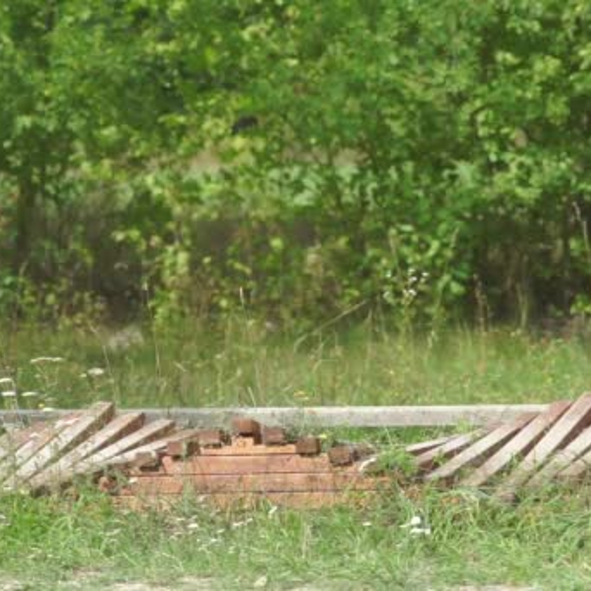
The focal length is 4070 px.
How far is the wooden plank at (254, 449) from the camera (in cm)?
1546.9
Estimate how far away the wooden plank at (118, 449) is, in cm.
1612.5
